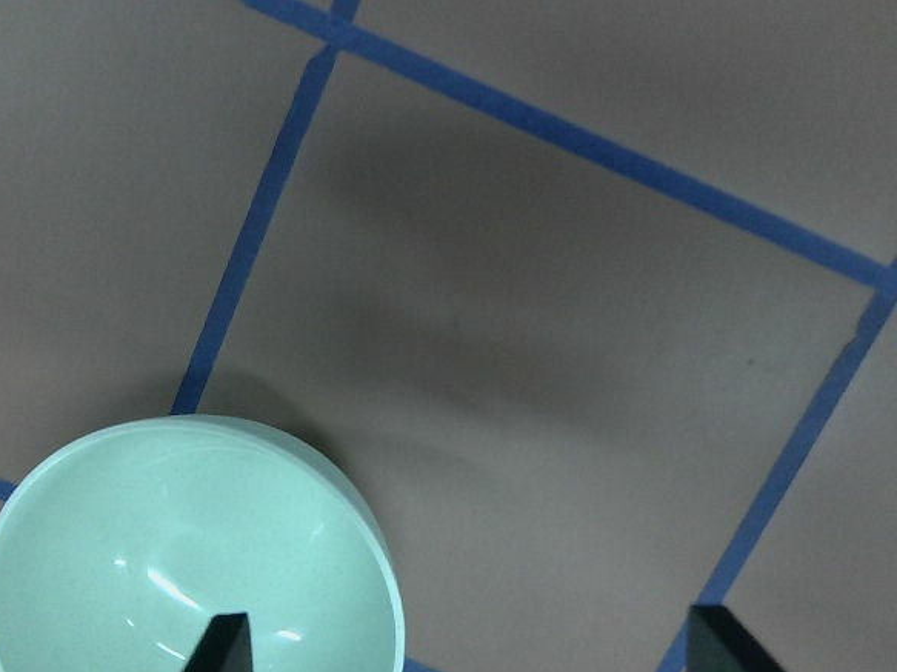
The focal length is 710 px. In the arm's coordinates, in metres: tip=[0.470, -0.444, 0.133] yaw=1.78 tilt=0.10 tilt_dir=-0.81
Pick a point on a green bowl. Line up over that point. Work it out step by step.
Green bowl: pixel (191, 583)
Spot straight below the gripper: (468, 455)
Offset right in the picture: about -0.116 m
Offset up in the picture: about -0.052 m
Picture right, in the arm's axes = (cos(yaw), sin(yaw)) = (cos(1.78), sin(1.78)) = (-0.208, 0.978)
Picture up, in the arm's axes = (-sin(yaw), cos(yaw)) = (-0.978, -0.208)
Move = offset right * picture right + offset up * picture up = -0.116 * (-0.208, 0.978) + (-0.052) * (-0.978, -0.208) = (0.075, -0.103) m
Goal = tip + move = (0.470, -0.444) + (0.075, -0.103) = (0.545, -0.547) m
Distance to move = sqrt(0.075^2 + (-0.103)^2) = 0.127 m
Lined up before the move (within 0.02 m)? 0.127 >= 0.02, so no
